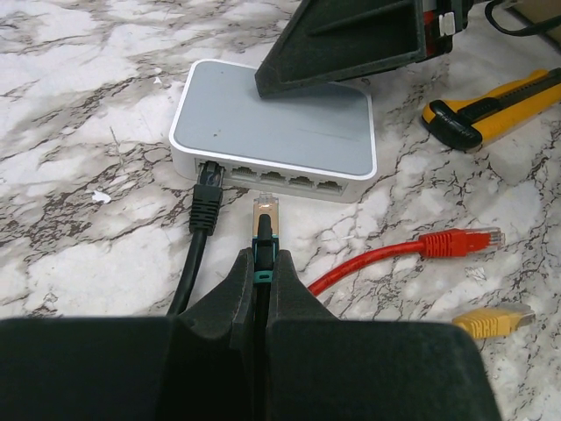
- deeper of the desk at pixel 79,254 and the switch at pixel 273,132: switch
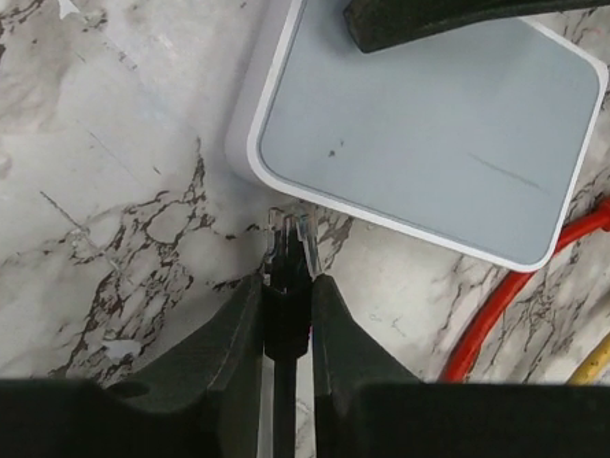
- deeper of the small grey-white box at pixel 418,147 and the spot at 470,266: spot at 470,266
